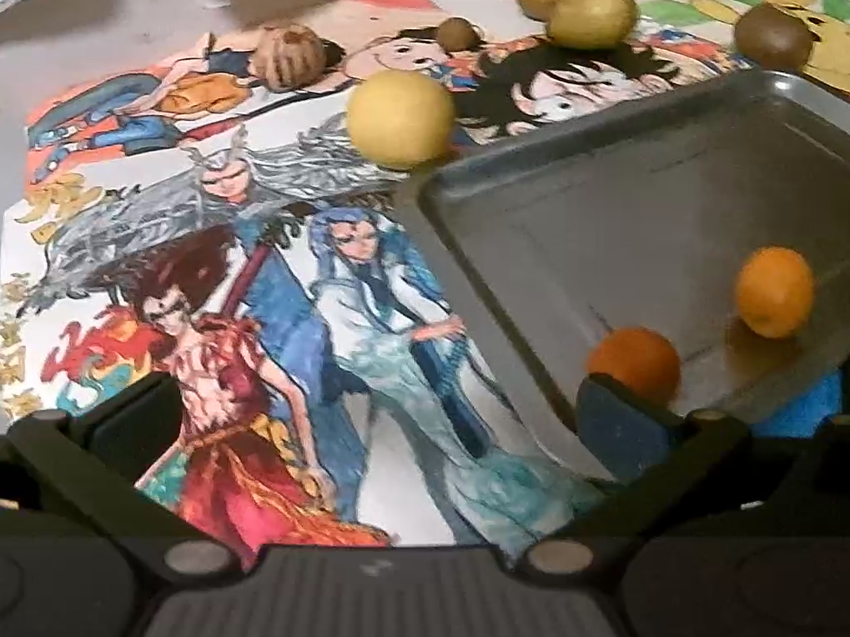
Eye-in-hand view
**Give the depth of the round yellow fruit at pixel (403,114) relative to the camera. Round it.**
I'd estimate 12 in.

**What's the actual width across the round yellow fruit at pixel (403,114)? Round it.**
I'd say 2 in.

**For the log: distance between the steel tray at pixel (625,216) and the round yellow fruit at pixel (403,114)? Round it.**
They're about 5 in apart.

